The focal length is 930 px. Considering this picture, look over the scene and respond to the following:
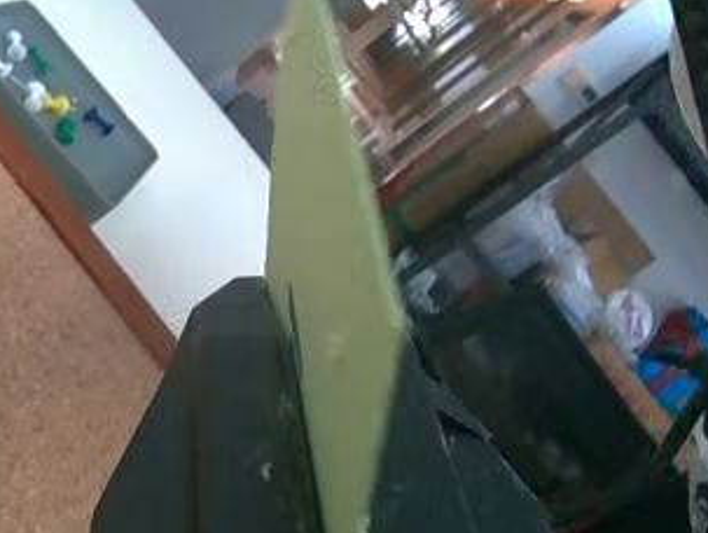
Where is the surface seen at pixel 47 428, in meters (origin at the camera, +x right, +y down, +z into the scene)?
(-0.069, 0.037, 0.202)

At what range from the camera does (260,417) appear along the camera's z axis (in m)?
0.068

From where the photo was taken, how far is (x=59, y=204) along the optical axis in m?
0.275

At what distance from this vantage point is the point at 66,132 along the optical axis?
13.10 inches

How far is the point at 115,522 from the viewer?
64mm

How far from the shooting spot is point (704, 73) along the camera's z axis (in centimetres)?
21.6

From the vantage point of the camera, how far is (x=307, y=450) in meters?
0.068

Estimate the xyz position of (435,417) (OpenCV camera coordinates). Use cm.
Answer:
(0.6, 1.1, 6.9)

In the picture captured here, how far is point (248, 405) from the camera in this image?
6.9 cm

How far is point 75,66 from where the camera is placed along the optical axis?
0.374 metres

